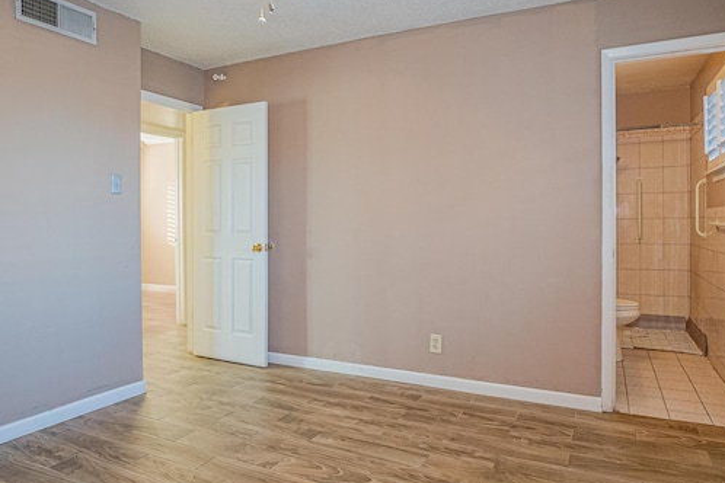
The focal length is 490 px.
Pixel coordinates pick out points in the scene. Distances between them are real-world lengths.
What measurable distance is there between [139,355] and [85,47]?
6.52 feet

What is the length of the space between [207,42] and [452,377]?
2.98m

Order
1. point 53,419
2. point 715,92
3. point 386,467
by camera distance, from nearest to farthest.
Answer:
point 386,467 → point 53,419 → point 715,92

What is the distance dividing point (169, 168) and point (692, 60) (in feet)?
22.6

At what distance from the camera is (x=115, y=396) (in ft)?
10.4

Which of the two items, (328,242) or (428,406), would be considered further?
(328,242)

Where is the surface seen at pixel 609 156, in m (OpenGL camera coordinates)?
(1.44, 0.50, -2.81)

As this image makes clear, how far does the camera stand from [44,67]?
8.95 feet

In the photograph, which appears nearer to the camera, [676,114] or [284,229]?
[284,229]

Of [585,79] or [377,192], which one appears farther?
[377,192]

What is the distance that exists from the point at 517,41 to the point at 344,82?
1258 mm

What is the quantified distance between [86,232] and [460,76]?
2.55 meters

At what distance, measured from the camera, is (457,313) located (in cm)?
327

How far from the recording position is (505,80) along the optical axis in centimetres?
306

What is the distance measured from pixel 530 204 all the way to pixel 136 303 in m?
2.66

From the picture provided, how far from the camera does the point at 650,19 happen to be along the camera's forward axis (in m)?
2.69

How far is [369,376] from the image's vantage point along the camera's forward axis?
11.8 ft

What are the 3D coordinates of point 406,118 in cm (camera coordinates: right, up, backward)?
(31, 86, -337)

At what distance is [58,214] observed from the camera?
9.29 feet

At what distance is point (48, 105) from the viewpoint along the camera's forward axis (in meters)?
2.76

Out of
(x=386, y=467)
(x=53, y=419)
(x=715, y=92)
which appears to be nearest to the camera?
(x=386, y=467)

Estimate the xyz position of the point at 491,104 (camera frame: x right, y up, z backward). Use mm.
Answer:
(833, 891, -3105)

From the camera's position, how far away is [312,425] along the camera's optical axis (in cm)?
275
